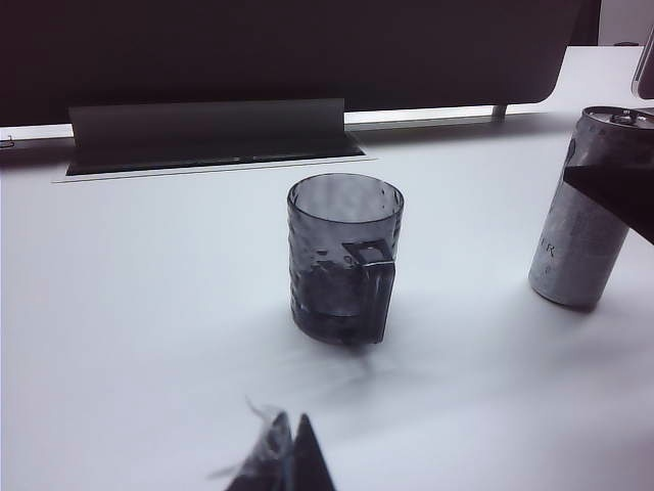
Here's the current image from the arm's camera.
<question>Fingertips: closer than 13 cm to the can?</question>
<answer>nope</answer>
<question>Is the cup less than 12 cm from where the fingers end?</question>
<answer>nope</answer>
